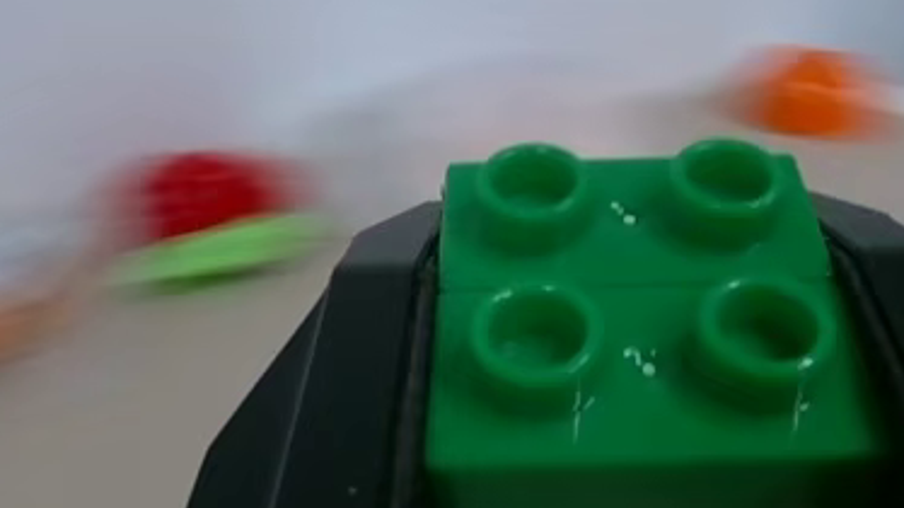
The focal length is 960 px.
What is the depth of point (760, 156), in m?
0.080
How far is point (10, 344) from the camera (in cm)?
44.5
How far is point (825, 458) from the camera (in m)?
0.063
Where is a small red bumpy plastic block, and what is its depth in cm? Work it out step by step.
Position in the image: (653, 446)
Edges: (427, 422), (874, 410)
Size in pixels = sqrt((874 - 427)**2 + (422 - 410)**2) = 447 px
True size ~ 3.1 cm
Distance from the camera = focal length * true size / size in pixels = 960 * 3.1 / 447 = 6.7 cm
